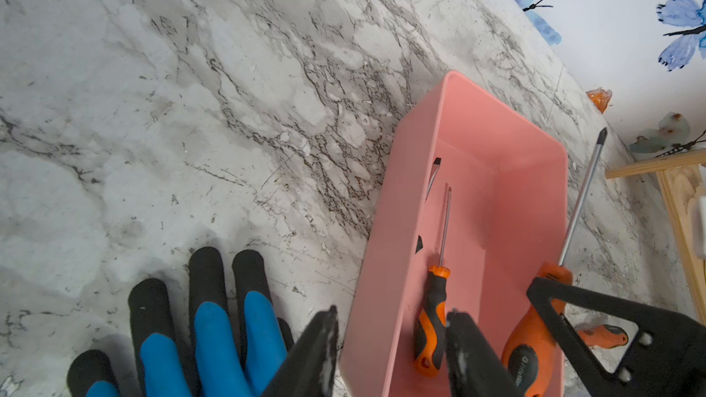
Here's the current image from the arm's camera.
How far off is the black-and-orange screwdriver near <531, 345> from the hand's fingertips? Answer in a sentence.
The gap between the jaw tips and the black-and-orange screwdriver near <531, 345> is about 13.3 cm.

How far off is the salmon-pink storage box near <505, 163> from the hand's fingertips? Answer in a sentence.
The gap between the jaw tips and the salmon-pink storage box near <505, 163> is about 26.4 cm.

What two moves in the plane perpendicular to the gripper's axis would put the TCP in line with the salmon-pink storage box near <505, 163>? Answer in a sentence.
The in-plane displacement from the gripper axis to the salmon-pink storage box near <505, 163> amounts to 12.6 cm right and 6.2 cm down.

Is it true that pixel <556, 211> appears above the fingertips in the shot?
Yes.

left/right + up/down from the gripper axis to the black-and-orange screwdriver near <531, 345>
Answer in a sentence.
The in-plane displacement from the gripper axis to the black-and-orange screwdriver near <531, 345> amounts to 8.6 cm right and 8.9 cm down.

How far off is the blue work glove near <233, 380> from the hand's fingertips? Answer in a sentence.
The gap between the jaw tips and the blue work glove near <233, 380> is about 12.4 cm.

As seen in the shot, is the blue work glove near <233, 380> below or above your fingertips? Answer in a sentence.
In the shot, the blue work glove near <233, 380> is below the fingertips.

